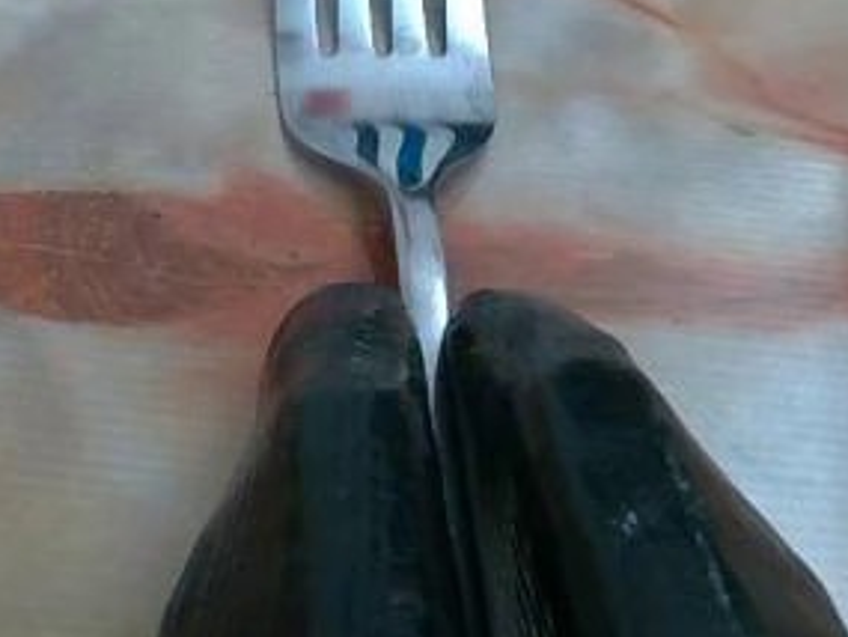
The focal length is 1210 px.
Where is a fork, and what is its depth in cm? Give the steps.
Position in the image: (400, 114)
Edges: (279, 86), (489, 74)
Apparent size = sqrt((489 - 279)**2 + (86 - 74)**2) = 210 px
True size ~ 2.3 cm
Depth = focal length * true size / apparent size = 1210 * 2.3 / 210 = 13.3 cm
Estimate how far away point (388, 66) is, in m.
0.13
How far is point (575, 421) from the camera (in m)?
0.08
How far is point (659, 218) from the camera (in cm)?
12.2
